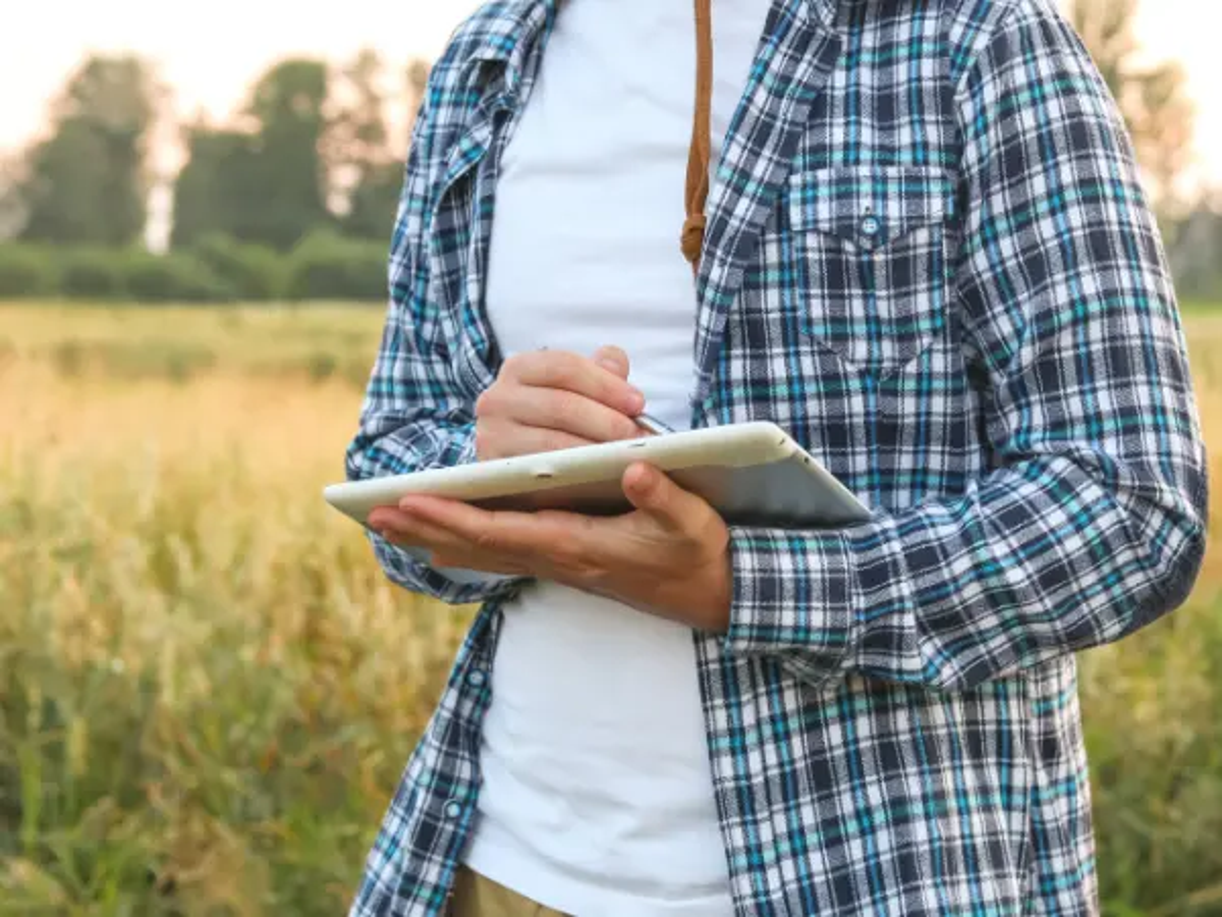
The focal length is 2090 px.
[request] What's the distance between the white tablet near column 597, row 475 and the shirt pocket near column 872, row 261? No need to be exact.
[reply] Estimated: 24 centimetres.
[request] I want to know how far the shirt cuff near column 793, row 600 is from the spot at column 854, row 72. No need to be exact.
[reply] Close to 29 centimetres.
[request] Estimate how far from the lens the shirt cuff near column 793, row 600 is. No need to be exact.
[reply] Roughly 105 centimetres from the viewpoint.
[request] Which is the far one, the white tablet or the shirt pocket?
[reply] Farther: the shirt pocket
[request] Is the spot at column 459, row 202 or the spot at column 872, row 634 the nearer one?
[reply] The spot at column 872, row 634 is closest.
